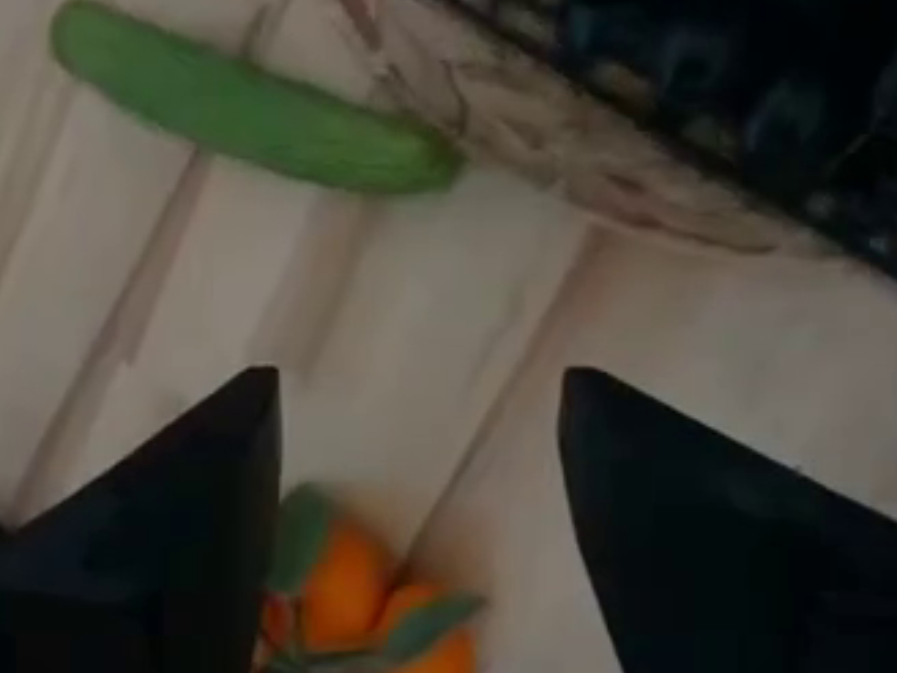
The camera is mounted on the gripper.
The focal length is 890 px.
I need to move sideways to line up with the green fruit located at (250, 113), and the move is 4.5 centimeters left.
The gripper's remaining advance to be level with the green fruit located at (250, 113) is 20.8 centimeters.
